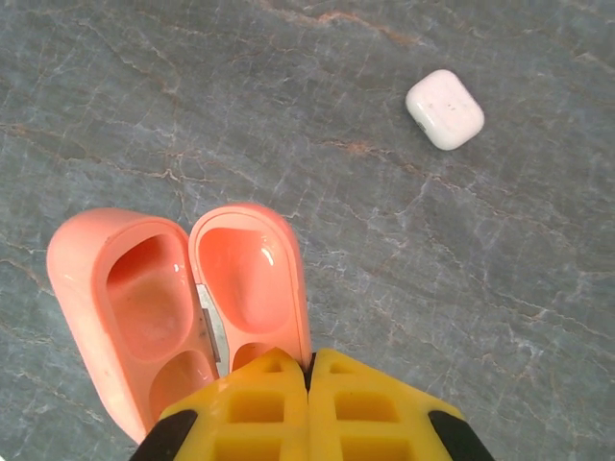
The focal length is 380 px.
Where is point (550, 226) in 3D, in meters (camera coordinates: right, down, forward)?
(0.193, -0.001, 0.302)

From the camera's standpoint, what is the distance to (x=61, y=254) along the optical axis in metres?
0.072

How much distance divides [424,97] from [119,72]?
0.244 meters

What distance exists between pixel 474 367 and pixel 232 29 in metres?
0.335

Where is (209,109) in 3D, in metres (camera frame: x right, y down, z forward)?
(-0.082, -0.095, 0.302)

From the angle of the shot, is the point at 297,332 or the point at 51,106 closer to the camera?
the point at 297,332

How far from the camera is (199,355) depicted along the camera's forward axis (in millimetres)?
88

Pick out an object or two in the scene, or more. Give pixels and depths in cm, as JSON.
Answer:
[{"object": "white case", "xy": [445, 109], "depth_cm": 28.5}, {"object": "coral-pink charging case", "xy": [173, 307], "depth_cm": 8.4}]

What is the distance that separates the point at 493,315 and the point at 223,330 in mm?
271

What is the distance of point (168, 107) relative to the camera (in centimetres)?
30.1

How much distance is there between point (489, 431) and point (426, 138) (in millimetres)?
236

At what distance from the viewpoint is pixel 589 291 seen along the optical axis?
0.980 feet

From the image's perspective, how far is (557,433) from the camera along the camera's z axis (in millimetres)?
290

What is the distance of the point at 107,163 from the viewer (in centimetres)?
29.7

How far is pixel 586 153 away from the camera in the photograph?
307 millimetres

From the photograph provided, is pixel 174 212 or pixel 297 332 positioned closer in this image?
pixel 297 332

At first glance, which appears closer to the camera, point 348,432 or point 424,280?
point 348,432

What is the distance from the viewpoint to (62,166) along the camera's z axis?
0.296 m
